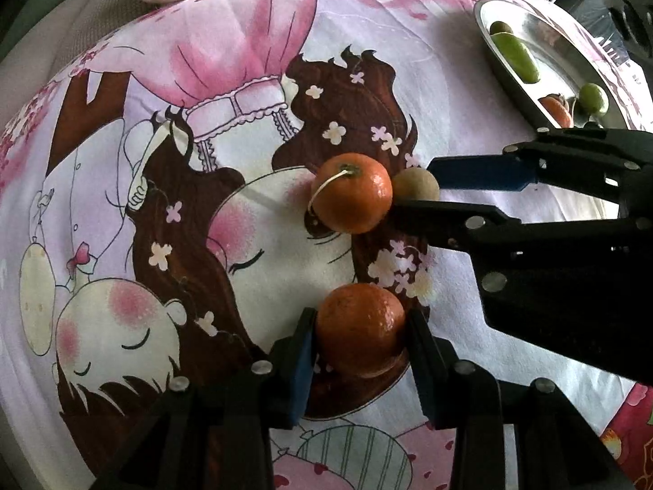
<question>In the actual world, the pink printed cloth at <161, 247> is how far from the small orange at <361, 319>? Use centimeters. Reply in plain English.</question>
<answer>Taking depth into account, the pink printed cloth at <161, 247> and the small orange at <361, 319> are 10.2 centimeters apart.</answer>
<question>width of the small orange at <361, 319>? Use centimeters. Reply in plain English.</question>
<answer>Edge to edge, the small orange at <361, 319> spans 3.5 centimeters.</answer>
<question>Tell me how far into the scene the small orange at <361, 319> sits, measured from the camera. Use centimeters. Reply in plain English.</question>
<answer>The estimated depth of the small orange at <361, 319> from the camera is 10.2 centimeters.</answer>
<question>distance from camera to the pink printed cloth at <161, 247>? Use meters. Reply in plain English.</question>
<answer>The z-distance from the camera to the pink printed cloth at <161, 247> is 0.111 meters.</answer>
